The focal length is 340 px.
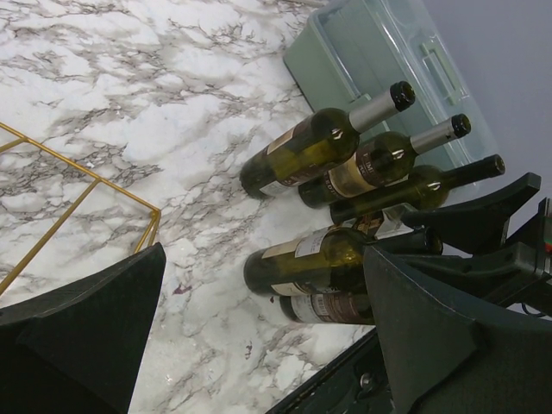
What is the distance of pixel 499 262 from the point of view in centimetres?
23.5

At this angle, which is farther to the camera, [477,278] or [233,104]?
[233,104]

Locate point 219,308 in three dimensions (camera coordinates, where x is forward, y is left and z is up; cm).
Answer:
(47.9, 8.4, -13.8)

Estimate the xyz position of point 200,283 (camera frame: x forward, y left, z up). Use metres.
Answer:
(0.472, 0.110, -0.101)

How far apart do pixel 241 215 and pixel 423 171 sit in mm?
289

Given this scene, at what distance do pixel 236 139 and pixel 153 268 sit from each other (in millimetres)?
456

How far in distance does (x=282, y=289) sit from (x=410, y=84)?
390 millimetres

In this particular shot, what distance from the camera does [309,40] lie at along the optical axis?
23.92 inches

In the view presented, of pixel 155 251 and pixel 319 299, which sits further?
pixel 319 299

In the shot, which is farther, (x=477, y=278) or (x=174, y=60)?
(x=174, y=60)

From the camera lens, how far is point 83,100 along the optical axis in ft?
1.441

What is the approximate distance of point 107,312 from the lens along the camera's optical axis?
100 mm

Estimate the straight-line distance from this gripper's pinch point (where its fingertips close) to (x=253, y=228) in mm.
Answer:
397

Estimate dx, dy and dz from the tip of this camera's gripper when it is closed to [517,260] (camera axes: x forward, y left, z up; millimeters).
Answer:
(74, -166, -14)

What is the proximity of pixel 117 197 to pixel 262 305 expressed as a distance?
0.260 m

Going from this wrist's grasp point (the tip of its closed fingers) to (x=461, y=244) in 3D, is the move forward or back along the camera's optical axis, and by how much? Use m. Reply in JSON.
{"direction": "forward", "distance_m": 0.187}

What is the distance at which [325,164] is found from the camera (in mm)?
428

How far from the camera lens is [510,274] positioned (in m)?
0.228

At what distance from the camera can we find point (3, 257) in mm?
353

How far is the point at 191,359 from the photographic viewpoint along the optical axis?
17.32 inches

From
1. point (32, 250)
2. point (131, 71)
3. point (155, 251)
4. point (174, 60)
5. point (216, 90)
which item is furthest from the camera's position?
point (216, 90)

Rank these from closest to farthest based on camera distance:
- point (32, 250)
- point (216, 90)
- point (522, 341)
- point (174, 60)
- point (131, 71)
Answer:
1. point (522, 341)
2. point (32, 250)
3. point (131, 71)
4. point (174, 60)
5. point (216, 90)

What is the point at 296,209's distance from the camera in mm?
608

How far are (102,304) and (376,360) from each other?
622 mm

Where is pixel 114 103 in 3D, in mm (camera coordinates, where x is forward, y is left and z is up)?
(462, 227, 148)

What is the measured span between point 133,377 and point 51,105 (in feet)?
1.387

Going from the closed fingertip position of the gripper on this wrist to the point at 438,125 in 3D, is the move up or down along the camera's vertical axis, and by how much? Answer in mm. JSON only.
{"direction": "up", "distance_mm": 128}
